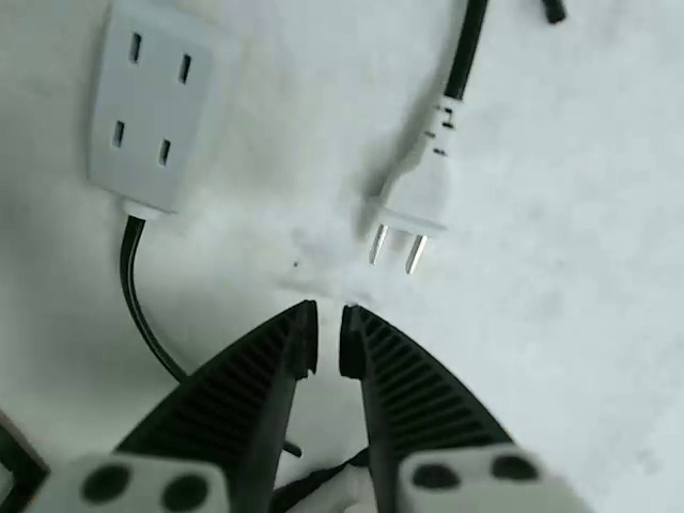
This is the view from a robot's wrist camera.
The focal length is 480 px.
what depth is the two-prong plug at [416, 204] at
A rough figure will do. Say it as you would aloud.
six inches
From the counter at [599, 322], how far is the two-prong plug at [416, 204]? A rough figure will do. Say it as you would aloud.
three inches
How far into the scene is the surface at [216, 389], counting from the camera? A rough figure will do. Say it as you would aloud.
four inches
Is the white outlet block at [151, 102] farther from the camera than the counter at [599, 322], or is it the other way around?
the counter
does the camera sit more than 3 inches from the surface at [109, 40]
(Y/N)
Y
Looking at this photo, is the surface at [575, 445] or the surface at [251, 154] farther from where the picture was taken?
the surface at [575, 445]
Which of the surface at [19, 459] and the surface at [308, 28] is at the front, depth-wise?
the surface at [308, 28]
